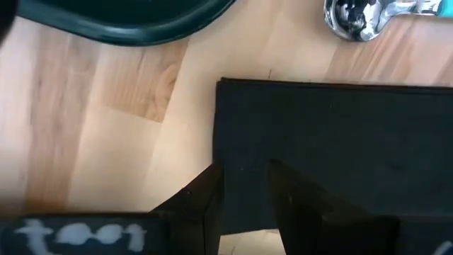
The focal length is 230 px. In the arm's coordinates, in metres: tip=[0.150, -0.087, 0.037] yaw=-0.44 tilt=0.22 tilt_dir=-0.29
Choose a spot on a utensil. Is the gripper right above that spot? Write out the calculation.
Utensil: at (356, 18)
Going straight down, the gripper lands at: (228, 137)
Offset right in the picture ≈ 0.077 m
Offset up in the picture ≈ 0.074 m
Picture right, in the arm's axes = (cos(yaw), sin(yaw)) = (cos(-0.44), sin(-0.44)) = (0.905, -0.426)
Picture up, in the arm's axes = (-sin(yaw), cos(yaw)) = (0.426, 0.905)
Move = offset right × picture right + offset up × picture up = 0.077 × (0.905, -0.426) + 0.074 × (0.426, 0.905) = (0.101, 0.034) m
Target = tip + move = (0.150, -0.087) + (0.101, 0.034) = (0.251, -0.053) m
Length of the move = √(0.101² + 0.034²) = 0.107 m
Lined up (within 0.02 m)? 0.107 ≥ 0.02, so no
